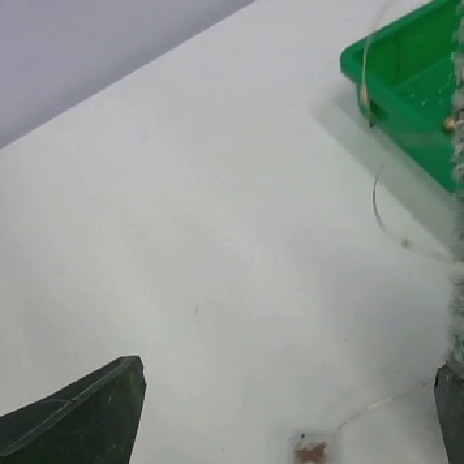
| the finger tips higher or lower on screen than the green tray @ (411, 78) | lower |
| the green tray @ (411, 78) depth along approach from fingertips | 41.1 cm |
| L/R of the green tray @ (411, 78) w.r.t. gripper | right |
